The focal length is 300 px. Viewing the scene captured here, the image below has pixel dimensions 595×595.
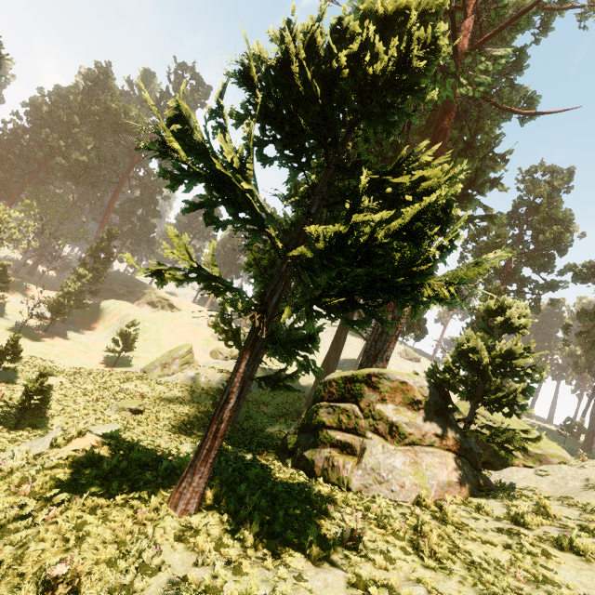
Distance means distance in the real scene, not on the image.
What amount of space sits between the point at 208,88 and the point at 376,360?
75054mm

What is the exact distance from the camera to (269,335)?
28.9 ft

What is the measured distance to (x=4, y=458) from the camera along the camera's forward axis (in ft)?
29.7

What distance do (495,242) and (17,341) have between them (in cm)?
4694

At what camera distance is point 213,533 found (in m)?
6.68

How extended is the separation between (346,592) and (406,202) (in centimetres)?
833

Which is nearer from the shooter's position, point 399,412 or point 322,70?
point 322,70

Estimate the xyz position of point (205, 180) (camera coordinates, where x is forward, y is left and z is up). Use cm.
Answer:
(691, 213, 271)

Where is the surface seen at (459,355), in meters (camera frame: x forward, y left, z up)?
(13.06, -7.12, -2.55)

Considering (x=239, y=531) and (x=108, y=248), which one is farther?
(x=108, y=248)

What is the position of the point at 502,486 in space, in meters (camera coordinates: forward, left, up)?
(13.67, -9.42, -8.69)

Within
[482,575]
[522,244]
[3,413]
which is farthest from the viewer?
[522,244]

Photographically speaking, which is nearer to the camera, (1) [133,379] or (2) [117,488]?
(2) [117,488]

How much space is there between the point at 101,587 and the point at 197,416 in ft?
68.8

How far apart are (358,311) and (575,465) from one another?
20407mm

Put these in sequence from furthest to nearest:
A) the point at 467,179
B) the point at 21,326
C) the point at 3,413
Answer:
the point at 21,326
the point at 467,179
the point at 3,413

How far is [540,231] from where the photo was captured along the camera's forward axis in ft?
119

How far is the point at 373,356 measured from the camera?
17531 mm

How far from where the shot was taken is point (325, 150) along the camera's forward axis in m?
8.85

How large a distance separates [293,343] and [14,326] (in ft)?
133

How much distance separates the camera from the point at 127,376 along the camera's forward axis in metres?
31.5

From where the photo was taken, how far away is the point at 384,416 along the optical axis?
501 inches

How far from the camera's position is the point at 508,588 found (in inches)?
225
